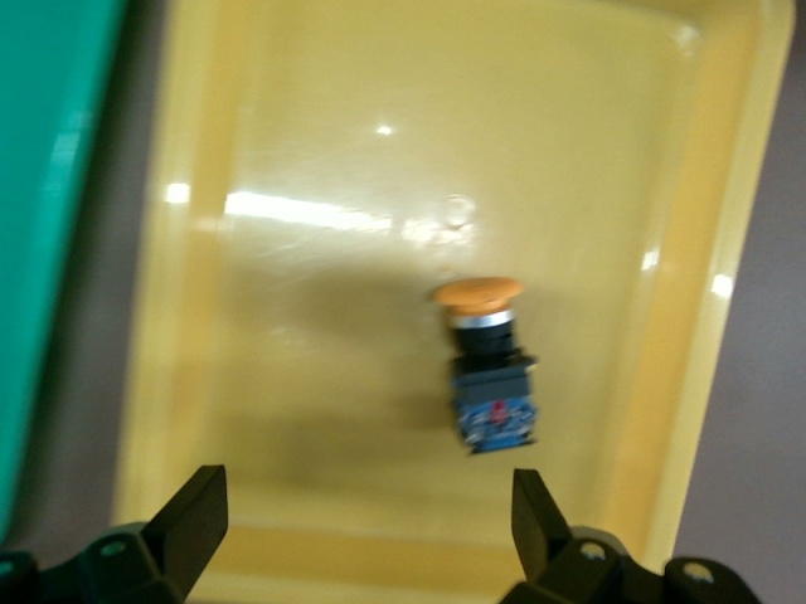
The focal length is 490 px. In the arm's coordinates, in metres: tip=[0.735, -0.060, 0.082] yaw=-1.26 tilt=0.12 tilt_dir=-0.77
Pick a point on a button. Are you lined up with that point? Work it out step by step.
Button: at (485, 365)
Where the gripper would land: (366, 411)
Error right in the image ≈ 0.055 m
Error up in the image ≈ 0.027 m
Image right, in the arm's axes = (cos(yaw), sin(yaw)) = (cos(-1.26), sin(-1.26)) = (0.306, -0.952)
Image up, in the arm's axes = (-sin(yaw), cos(yaw)) = (0.952, 0.306)
Move = error right × image right + error up × image up = 0.055 × (0.306, -0.952) + 0.027 × (0.952, 0.306) = (0.043, -0.044) m
Target = tip + move = (0.735, -0.060) + (0.043, -0.044) = (0.778, -0.104) m
Length of the move = √(0.043² + (-0.044)²) = 0.062 m
Lined up (within 0.02 m)? 0.062 ≥ 0.02, so no
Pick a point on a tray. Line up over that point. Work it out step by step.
Tray: at (315, 151)
Where the gripper would land: (366, 411)
Error right in the image ≈ -0.022 m
Error up in the image ≈ 0.128 m
Image right, in the arm's axes = (cos(yaw), sin(yaw)) = (cos(-1.26), sin(-1.26)) = (0.306, -0.952)
Image up, in the arm's axes = (-sin(yaw), cos(yaw)) = (0.952, 0.306)
Move = error right × image right + error up × image up = -0.022 × (0.306, -0.952) + 0.128 × (0.952, 0.306) = (0.115, 0.060) m
Target = tip + move = (0.735, -0.060) + (0.115, 0.060) = (0.850, 0.000) m
Length of the move = √(0.115² + 0.060²) = 0.130 m
Lined up before the move (within 0.02 m)? 0.130 ≥ 0.02, so no
